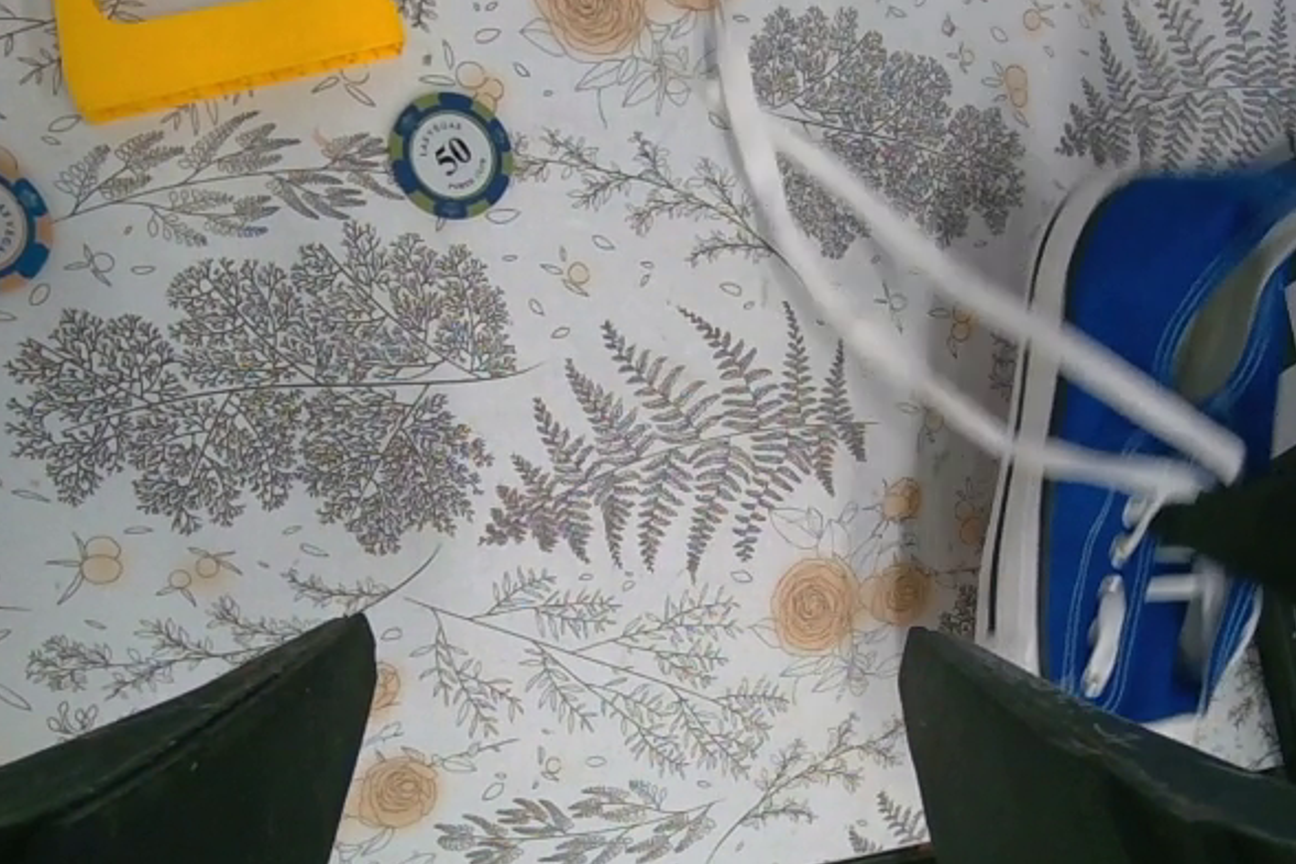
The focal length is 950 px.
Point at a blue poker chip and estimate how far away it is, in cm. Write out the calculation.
Location: (454, 152)
Opposite edges: (408, 197), (492, 113)
Apparent span = √((492 − 408)² + (197 − 113)²) = 119 px
Real span ≈ 4.0 cm
Distance from the camera = focal length × real span / apparent span = 950 × 4.0 / 119 = 31.9 cm
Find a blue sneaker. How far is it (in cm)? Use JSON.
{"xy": [1121, 618], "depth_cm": 36.1}
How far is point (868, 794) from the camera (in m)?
0.41
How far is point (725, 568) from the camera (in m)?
0.37
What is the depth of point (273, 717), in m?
0.11
